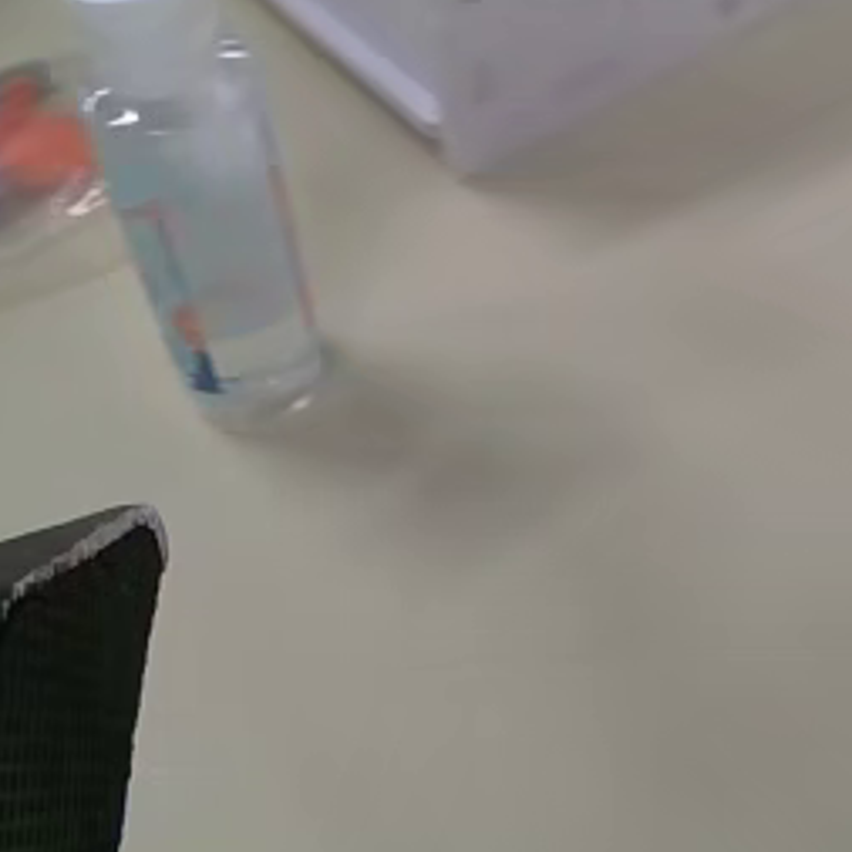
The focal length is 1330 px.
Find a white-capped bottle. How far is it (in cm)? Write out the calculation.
Pixel: (180, 122)
Opposite edges: (109, 198), (274, 148)
Apparent size = √((274 - 109)² + (198 - 148)²) = 172 px
Real size ≈ 3.2 cm
Distance from the camera = focal length × real size / apparent size = 1330 × 3.2 / 172 = 24.7 cm
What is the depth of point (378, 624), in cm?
25.5
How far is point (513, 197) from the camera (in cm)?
33.0
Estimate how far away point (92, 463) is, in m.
0.28
